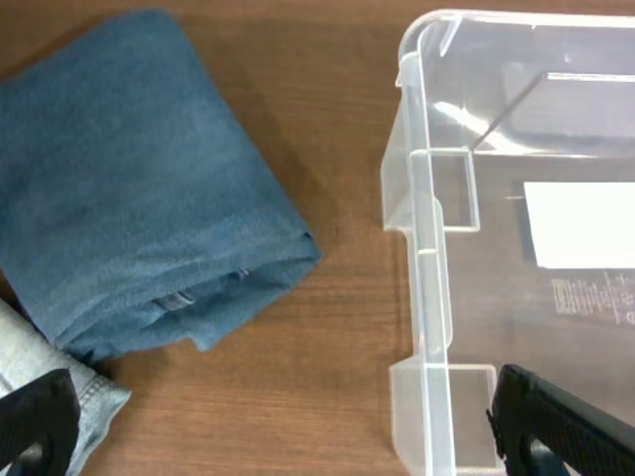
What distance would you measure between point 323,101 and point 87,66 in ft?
0.616

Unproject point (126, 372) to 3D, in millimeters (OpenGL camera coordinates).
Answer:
(-138, -97, -299)

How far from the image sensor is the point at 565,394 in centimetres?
8.1

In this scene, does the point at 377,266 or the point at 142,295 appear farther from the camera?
the point at 377,266

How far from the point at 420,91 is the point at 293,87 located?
17.7 cm

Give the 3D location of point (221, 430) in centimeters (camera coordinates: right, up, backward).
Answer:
(-6.7, -13.4, -29.4)

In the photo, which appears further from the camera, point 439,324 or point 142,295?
point 142,295

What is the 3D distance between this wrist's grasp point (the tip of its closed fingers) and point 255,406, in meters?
0.226

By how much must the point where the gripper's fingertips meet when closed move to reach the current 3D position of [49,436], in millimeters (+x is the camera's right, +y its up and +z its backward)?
(-45, -5, 15)

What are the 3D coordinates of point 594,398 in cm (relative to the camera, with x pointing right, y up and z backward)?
(20.0, -11.6, -32.1)

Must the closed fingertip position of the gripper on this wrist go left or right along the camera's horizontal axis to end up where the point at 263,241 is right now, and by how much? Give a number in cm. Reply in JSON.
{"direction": "left", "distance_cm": 2.9}

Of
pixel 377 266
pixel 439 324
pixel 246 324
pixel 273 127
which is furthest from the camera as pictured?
pixel 273 127

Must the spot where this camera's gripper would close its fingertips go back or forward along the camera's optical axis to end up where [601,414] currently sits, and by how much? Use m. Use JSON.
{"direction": "back", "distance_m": 0.021}

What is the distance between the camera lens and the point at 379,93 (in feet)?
1.255

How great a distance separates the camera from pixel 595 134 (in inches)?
13.80

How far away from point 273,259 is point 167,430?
14.0 cm

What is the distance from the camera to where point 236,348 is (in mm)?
311

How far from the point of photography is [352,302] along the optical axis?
328mm

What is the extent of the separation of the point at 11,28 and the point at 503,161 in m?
0.455

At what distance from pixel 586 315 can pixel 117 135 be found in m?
0.371

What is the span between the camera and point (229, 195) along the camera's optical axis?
288 millimetres

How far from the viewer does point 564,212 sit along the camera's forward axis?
14.15 inches

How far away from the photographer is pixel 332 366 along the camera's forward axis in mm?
313

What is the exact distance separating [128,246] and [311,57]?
0.238 metres

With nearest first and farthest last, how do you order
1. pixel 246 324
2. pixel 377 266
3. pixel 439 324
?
1. pixel 439 324
2. pixel 246 324
3. pixel 377 266

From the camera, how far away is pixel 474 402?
314 mm

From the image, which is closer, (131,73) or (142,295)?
(142,295)
